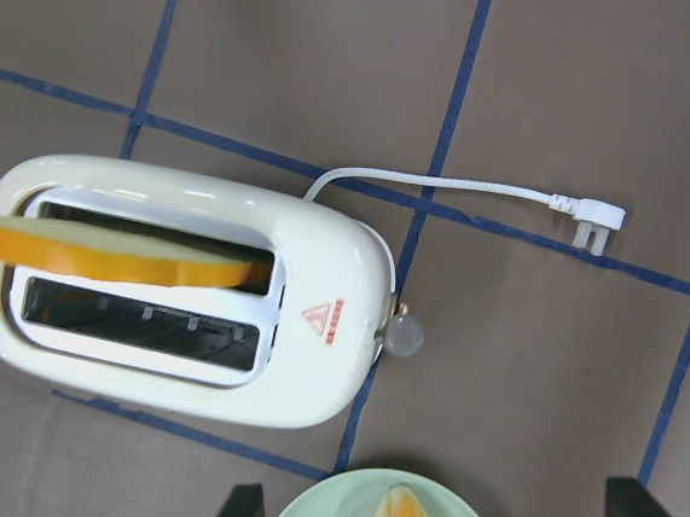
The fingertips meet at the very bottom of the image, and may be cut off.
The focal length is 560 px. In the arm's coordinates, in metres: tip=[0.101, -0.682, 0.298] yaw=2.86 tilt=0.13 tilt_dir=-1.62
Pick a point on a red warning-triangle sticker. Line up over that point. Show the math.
Red warning-triangle sticker: at (322, 318)
Where the gripper would land: (417, 365)
Gap right in the picture ≈ -0.050 m
Gap up in the picture ≈ 0.046 m
Picture right, in the arm's axes = (cos(yaw), sin(yaw)) = (cos(2.86), sin(2.86)) = (-0.961, 0.278)
Picture up, in the arm's axes = (-sin(yaw), cos(yaw)) = (-0.278, -0.961)
Move = gap right · picture right + gap up · picture up = -0.050 · (-0.961, 0.278) + 0.046 · (-0.278, -0.961) = (0.035, -0.058) m
New position = tip + move = (0.101, -0.682) + (0.035, -0.058) = (0.136, -0.740) m
Length of the move = √(0.035² + (-0.058)²) = 0.068 m
Lined up before moving (within 0.02 m)? 0.068 ≥ 0.02, so no
